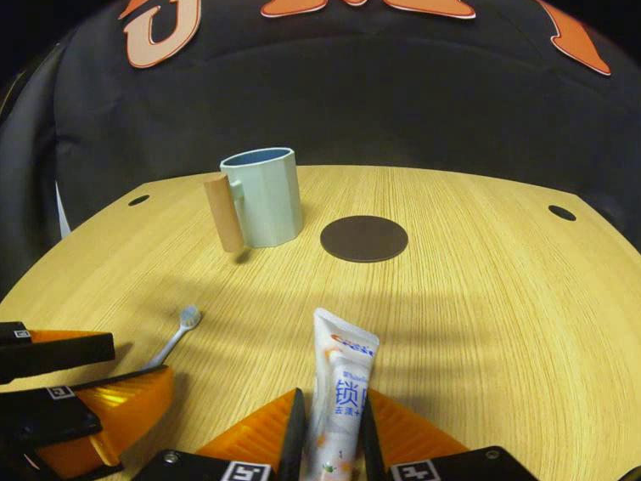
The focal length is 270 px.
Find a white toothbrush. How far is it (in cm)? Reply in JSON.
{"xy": [191, 314], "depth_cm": 19.0}
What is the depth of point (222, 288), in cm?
22.3
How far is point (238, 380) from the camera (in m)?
0.15
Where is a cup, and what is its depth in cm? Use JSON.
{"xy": [251, 190], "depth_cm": 21.7}
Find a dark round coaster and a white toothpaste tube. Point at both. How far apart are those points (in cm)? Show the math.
Dark round coaster: pixel (361, 237), depth ≈ 26.4 cm
White toothpaste tube: pixel (345, 345), depth ≈ 15.0 cm
Offset in the image plane ≈ 9.1 cm
Depth offset = 26.4 − 15.0 = 11.4 cm
Straight-line distance = √(offset in the image plane² + depth offset²) = √(9.1² + 11.4²) = 14.6 cm
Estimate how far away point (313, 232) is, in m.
0.28
